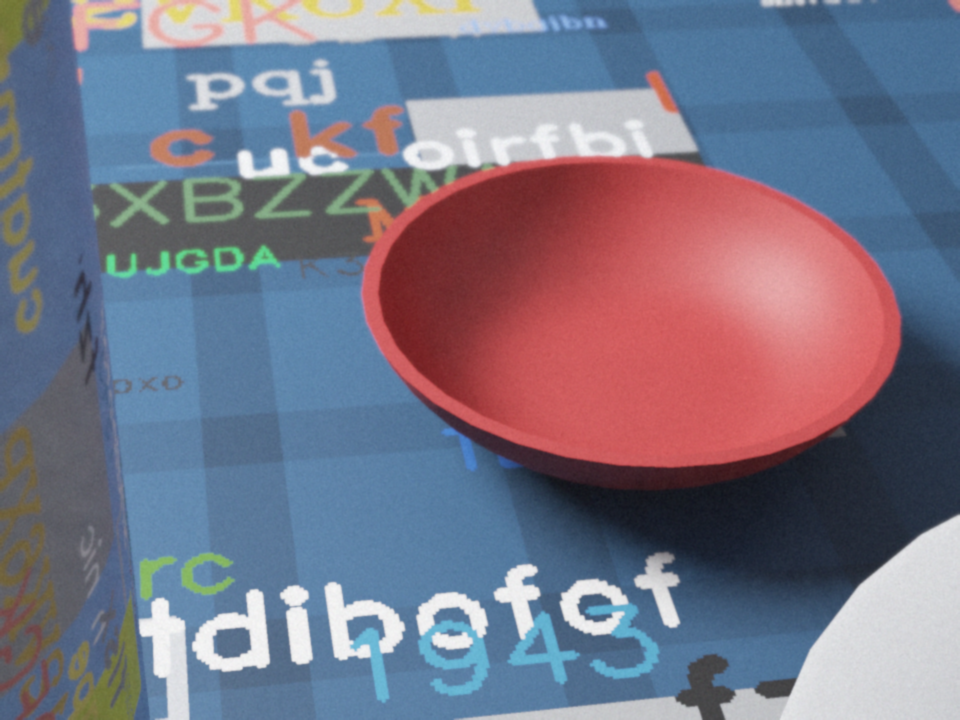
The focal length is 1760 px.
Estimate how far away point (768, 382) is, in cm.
34.7
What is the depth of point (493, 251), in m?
0.367
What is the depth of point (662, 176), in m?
0.374
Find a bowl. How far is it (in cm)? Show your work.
Location: (630, 319)
Edge pixels: (367, 322), (899, 322)
Apparent span = 899 - 367 = 532 px
Physical span ≈ 10.0 cm
Depth = focal length × physical span / apparent span = 1760 × 10.0 / 532 = 33.1 cm
